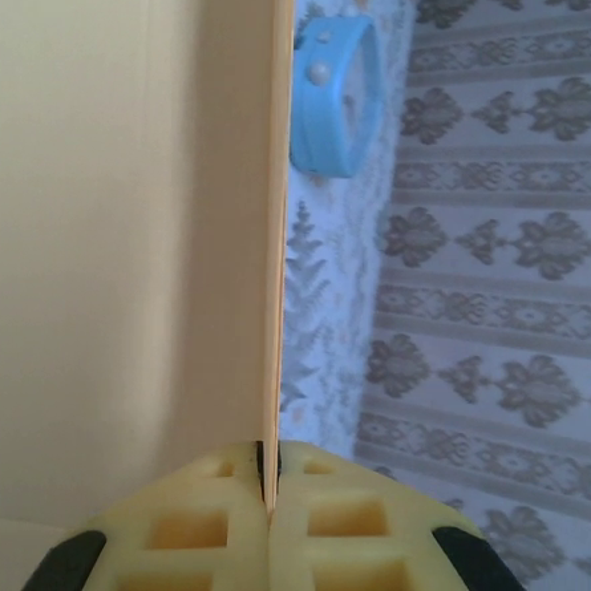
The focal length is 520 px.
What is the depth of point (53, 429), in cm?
16.4
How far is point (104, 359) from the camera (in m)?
0.159
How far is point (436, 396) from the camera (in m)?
0.533
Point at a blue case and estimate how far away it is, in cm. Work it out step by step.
Pixel: (328, 149)
Endpoints: (336, 17), (336, 175)
Span in the image = 175 - 17 = 158 px
Real span: about 9.7 cm
Depth = focal length * real span / span in the image = 520 * 9.7 / 158 = 31.9 cm
